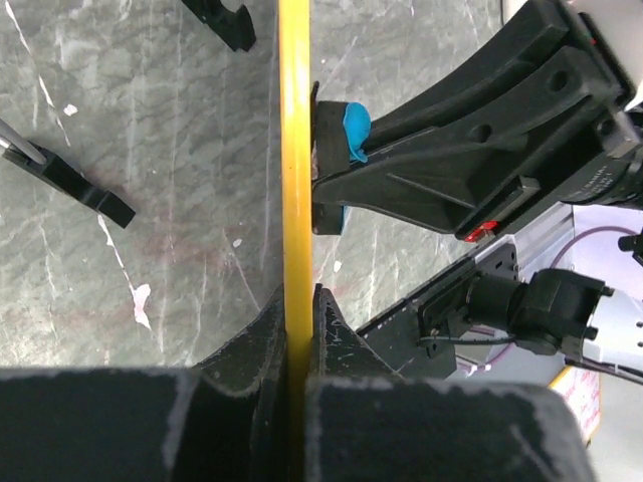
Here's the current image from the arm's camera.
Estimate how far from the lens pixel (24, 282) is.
Depth: 26.1 cm.
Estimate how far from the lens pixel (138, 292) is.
Depth: 30.1 cm.
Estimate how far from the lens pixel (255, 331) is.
Depth: 9.9 cm.
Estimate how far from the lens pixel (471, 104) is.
Depth: 19.3 cm.
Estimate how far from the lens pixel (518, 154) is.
Depth: 18.4 cm.
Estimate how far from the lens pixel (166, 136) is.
Depth: 30.1 cm.
